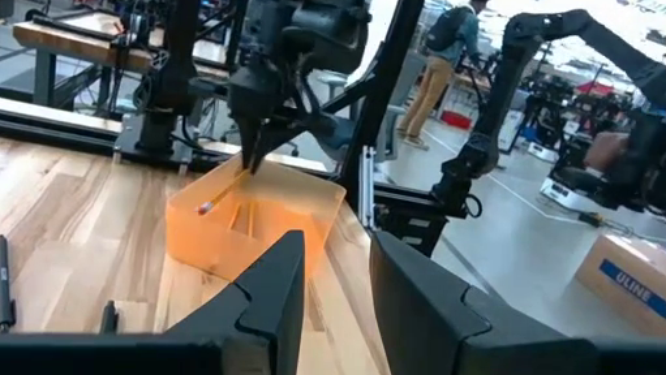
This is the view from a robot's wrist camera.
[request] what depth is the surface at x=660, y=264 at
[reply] 2.70 meters
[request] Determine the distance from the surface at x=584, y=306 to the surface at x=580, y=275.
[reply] 0.45 meters
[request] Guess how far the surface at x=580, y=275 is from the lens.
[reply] 3.02 meters
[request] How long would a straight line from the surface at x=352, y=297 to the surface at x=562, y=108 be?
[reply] 4.91 meters
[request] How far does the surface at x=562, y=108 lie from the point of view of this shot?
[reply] 4.67 meters
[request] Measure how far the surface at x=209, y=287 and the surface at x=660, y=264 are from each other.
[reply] 3.12 meters
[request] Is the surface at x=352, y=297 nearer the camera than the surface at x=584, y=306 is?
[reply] Yes
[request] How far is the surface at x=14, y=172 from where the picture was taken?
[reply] 0.54 meters
